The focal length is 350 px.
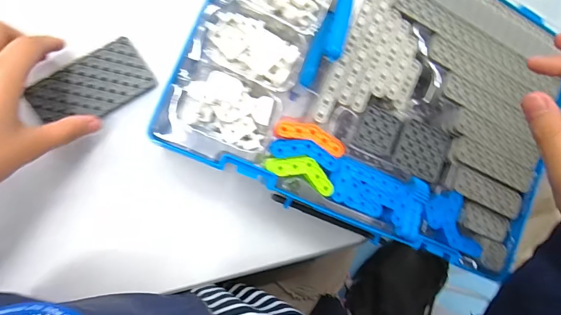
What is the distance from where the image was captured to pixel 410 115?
32.5 centimetres

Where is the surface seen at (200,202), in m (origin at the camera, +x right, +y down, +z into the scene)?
(-0.079, 0.044, 0.350)

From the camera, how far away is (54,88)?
1.006 feet

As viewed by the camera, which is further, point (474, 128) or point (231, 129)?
point (474, 128)

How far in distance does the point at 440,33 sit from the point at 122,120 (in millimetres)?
305

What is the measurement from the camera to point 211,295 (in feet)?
0.997

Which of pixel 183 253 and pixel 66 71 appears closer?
pixel 66 71

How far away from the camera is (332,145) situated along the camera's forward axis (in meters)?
0.303

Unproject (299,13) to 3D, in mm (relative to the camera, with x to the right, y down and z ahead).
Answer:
(16, -121, 294)

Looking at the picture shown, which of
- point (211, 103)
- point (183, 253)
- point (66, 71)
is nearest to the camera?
point (211, 103)

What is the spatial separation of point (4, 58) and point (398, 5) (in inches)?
12.13

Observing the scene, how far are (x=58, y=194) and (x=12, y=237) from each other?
4.9 cm

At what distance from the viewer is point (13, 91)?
0.232 metres

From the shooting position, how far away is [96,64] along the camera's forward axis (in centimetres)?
31.3

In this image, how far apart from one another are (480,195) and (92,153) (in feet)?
1.197

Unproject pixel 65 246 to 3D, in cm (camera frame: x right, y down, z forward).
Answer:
(-19.1, 7.9, 31.9)

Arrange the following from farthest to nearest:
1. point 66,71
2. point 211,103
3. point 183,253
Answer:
point 183,253 → point 66,71 → point 211,103

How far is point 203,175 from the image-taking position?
1.135 ft

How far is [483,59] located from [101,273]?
414 mm

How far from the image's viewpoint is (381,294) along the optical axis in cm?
57.6

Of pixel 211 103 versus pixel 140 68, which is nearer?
pixel 211 103

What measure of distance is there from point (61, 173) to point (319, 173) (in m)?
0.229

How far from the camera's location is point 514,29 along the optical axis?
349 millimetres
